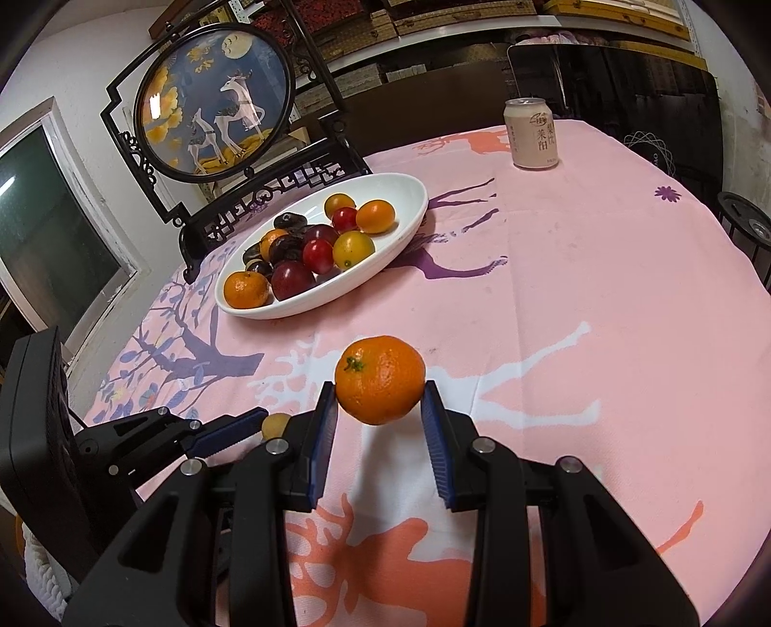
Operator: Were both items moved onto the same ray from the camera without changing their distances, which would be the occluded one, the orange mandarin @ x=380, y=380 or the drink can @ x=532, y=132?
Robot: The drink can.
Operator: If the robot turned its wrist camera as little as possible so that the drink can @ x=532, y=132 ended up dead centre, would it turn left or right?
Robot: Right.
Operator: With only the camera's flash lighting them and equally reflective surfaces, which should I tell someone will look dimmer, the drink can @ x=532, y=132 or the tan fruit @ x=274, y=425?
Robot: The drink can.
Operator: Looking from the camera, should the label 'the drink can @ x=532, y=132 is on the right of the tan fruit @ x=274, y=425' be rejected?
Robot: No.
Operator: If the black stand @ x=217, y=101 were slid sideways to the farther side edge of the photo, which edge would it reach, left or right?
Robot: Right.
